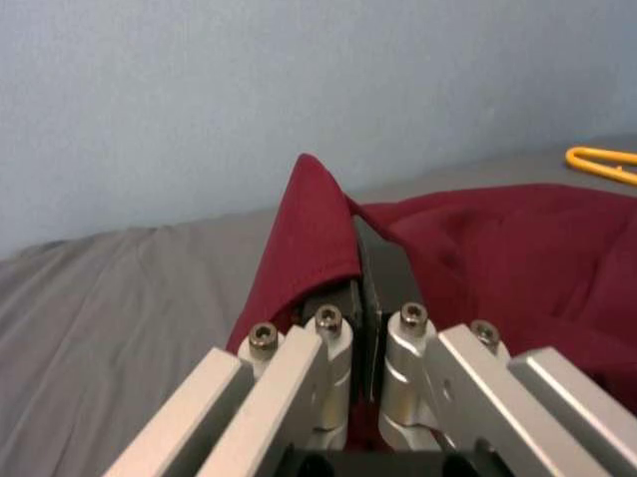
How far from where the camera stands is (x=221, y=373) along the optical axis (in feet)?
0.242

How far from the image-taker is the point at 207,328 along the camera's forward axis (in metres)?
0.362

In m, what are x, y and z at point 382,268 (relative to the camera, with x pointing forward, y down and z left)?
(0.110, 0.008, -0.022)

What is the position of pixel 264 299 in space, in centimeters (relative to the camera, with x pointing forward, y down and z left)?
(12.5, 1.8, 2.1)

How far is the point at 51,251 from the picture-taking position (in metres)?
0.520

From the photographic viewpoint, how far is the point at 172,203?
0.579 m

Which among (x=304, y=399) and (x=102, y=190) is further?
(x=102, y=190)

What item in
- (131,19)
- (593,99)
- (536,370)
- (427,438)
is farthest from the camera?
(593,99)

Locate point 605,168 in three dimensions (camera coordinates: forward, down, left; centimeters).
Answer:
(46.3, -7.6, -41.1)

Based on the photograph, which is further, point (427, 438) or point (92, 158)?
point (92, 158)

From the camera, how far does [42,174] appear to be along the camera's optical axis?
0.535 m

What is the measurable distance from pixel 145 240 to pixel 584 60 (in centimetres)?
80.0

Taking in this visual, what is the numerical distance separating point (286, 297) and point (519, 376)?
0.070m

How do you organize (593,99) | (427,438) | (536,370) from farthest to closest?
1. (593,99)
2. (427,438)
3. (536,370)

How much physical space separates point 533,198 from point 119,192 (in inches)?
24.79

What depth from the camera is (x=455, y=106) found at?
1.911ft

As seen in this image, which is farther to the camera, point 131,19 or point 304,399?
point 131,19

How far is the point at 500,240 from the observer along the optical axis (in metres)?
0.342

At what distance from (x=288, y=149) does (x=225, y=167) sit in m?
0.113

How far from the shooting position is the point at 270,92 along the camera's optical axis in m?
0.534

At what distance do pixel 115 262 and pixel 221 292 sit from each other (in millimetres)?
196

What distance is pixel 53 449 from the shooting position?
28.0cm

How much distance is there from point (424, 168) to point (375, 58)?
0.182 meters
